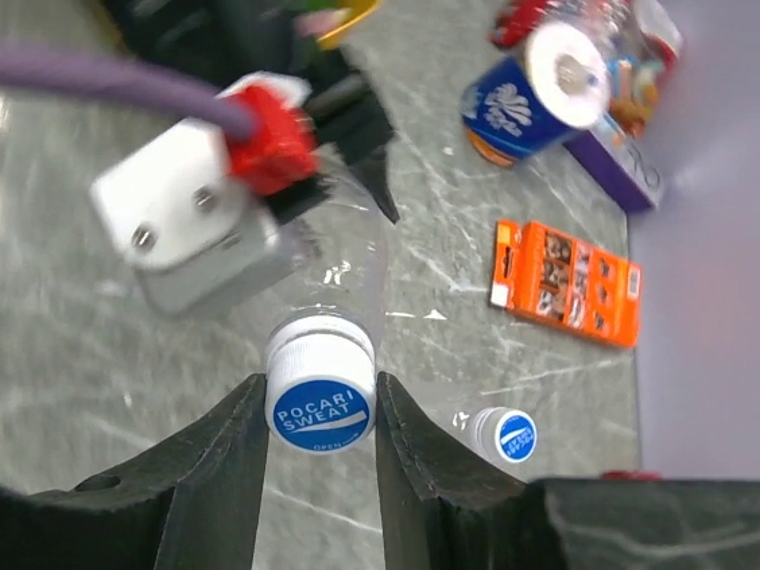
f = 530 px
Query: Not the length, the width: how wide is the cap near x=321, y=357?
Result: 27 mm
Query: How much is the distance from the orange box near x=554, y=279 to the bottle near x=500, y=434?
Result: 329 mm
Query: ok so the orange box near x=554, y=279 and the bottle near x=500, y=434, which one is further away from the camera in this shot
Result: the orange box
